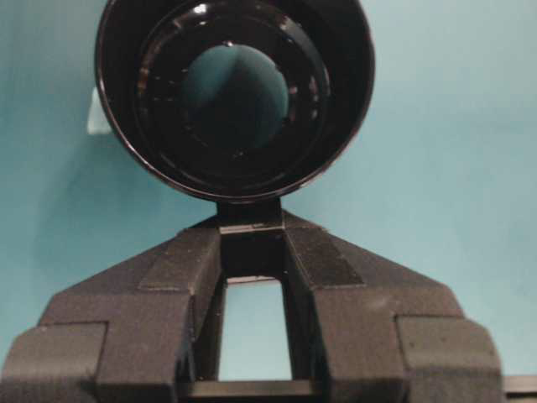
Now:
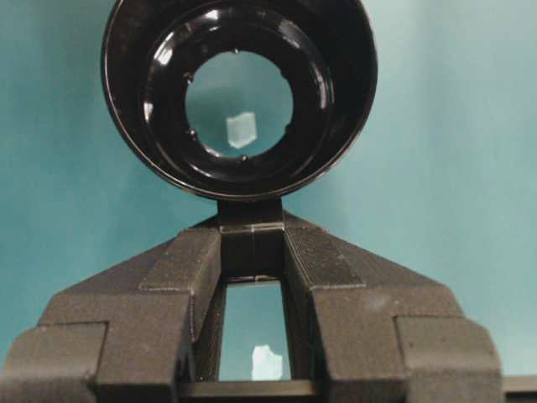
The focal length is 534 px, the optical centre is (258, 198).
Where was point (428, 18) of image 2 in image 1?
out of view
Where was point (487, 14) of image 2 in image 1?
out of view
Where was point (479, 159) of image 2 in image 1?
out of view
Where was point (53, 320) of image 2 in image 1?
on the gripper
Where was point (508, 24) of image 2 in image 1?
out of view
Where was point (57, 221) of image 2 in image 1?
out of view
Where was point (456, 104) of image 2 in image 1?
out of view
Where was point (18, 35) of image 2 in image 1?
out of view
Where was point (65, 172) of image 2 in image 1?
out of view
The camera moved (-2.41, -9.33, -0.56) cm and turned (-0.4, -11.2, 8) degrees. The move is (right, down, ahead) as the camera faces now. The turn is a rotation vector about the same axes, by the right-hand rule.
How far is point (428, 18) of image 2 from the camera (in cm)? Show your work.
Same point in image 1: out of view, so can't triangulate
Depth by eye ≈ 21.6 cm
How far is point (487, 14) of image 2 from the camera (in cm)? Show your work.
Same point in image 1: out of view, so can't triangulate
Depth by eye ≈ 21.6 cm
